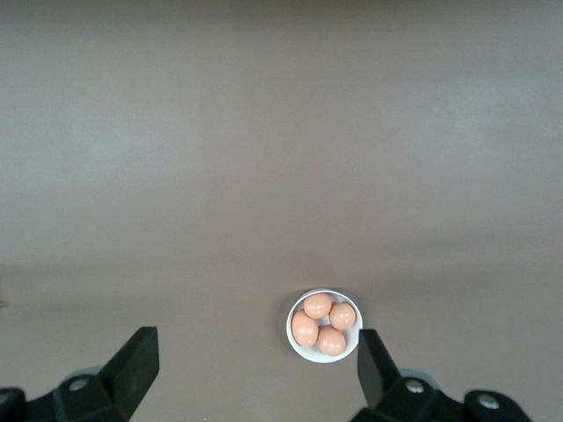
the bowl @ (311,353) distance from the egg @ (303,325) - 5 centimetres
the egg @ (303,325) grip opening - 5 centimetres
the bowl @ (311,353) range from camera - 54 centimetres
